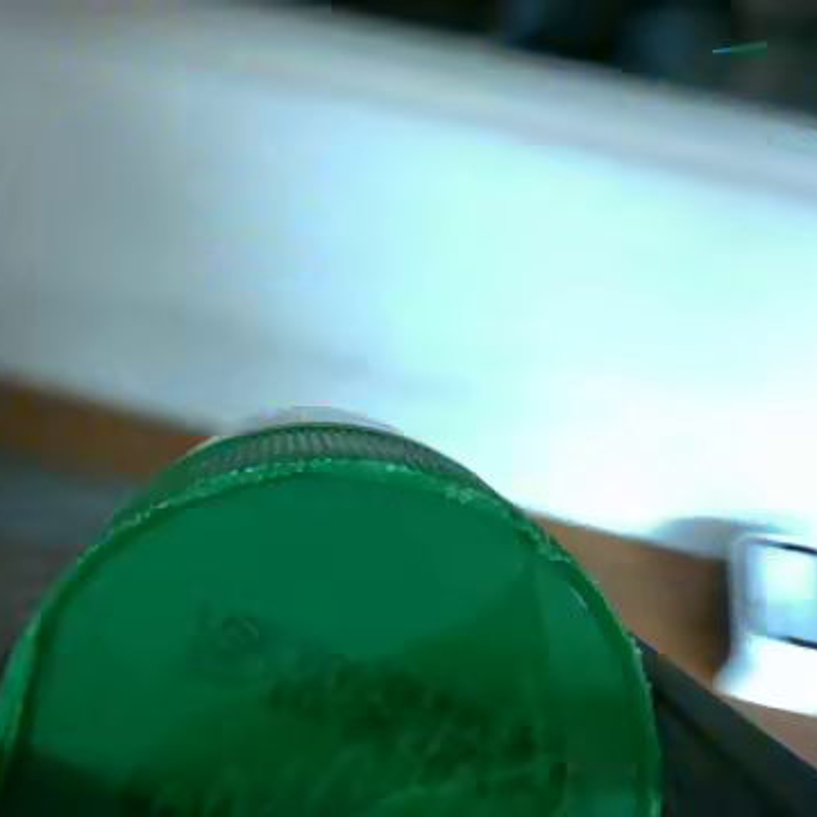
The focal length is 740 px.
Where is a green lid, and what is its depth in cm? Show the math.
Pixel: (327, 645)
Edges: (36, 618), (615, 622)
Apparent span = sqrt((615 - 36)^2 + (622 - 618)^2) = 579 px
True span ≈ 5.9 cm
Distance from the camera = focal length * true span / apparent span = 740 * 5.9 / 579 = 7.5 cm
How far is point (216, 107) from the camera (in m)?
0.528
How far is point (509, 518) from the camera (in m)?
0.076
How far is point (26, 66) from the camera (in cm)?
54.0
